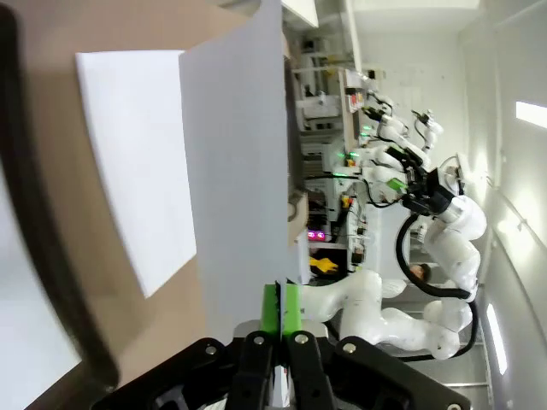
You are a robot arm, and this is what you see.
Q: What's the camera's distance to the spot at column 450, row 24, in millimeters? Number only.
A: 3467
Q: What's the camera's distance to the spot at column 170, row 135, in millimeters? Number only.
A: 394
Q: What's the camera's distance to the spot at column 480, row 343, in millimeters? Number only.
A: 3140
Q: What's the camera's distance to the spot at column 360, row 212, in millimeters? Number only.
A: 2577
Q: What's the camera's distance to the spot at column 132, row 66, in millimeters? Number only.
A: 317
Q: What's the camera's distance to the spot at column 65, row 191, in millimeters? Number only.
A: 249
